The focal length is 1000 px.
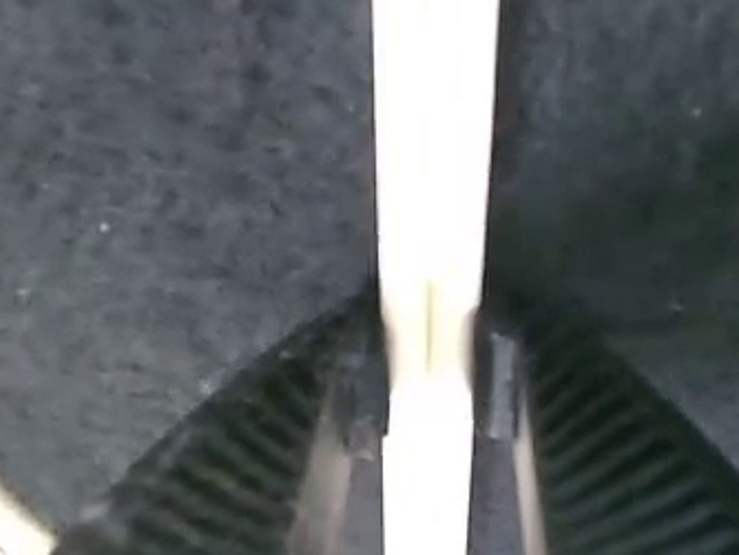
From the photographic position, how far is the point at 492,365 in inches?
4.72

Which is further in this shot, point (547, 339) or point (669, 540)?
point (547, 339)

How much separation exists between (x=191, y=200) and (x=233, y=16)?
0.086 ft

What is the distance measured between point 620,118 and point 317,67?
0.033 meters

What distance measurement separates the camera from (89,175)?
12.4cm

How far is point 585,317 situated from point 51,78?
6.9cm

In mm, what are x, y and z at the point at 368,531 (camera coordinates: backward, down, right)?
(-155, 38, 0)

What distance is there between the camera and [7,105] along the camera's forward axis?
0.121 meters

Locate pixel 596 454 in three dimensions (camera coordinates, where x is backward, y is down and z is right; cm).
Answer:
(-10.2, 1.8, 2.3)

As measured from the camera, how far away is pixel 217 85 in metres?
0.111

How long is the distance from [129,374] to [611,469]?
7.5cm

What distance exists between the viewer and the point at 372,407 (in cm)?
12.6

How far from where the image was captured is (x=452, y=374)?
13.0 centimetres

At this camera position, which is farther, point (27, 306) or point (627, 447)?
point (27, 306)

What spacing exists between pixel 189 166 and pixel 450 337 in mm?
38

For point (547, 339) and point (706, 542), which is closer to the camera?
point (706, 542)

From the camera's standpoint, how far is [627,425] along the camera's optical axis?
10.4cm

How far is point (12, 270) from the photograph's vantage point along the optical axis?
0.137m

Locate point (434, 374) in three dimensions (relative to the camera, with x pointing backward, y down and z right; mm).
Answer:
(-130, 13, 8)

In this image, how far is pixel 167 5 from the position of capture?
10.6 centimetres

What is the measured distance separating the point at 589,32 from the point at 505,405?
0.046 meters
